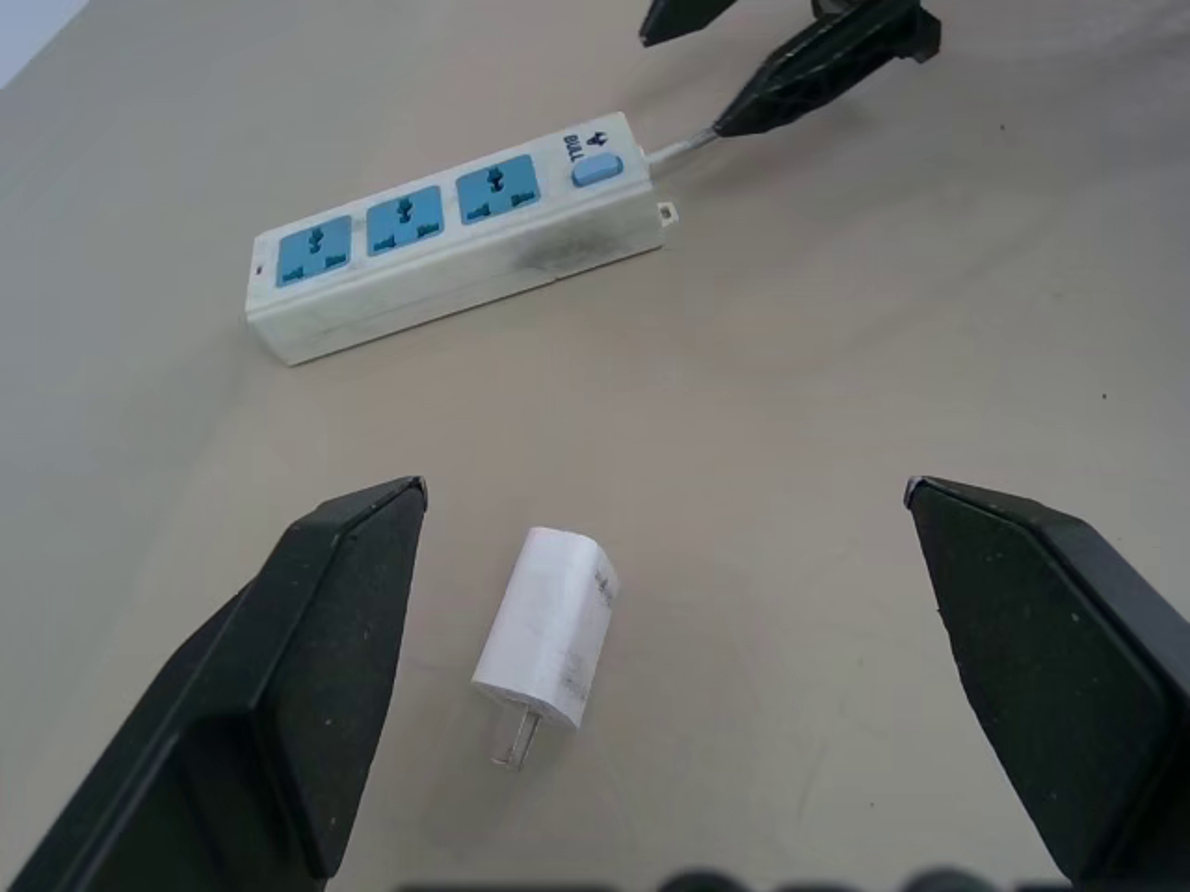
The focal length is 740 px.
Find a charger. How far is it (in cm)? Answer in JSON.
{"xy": [549, 623], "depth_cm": 18.8}
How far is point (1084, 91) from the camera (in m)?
0.294
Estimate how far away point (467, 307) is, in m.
0.312
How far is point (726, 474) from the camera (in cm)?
23.9
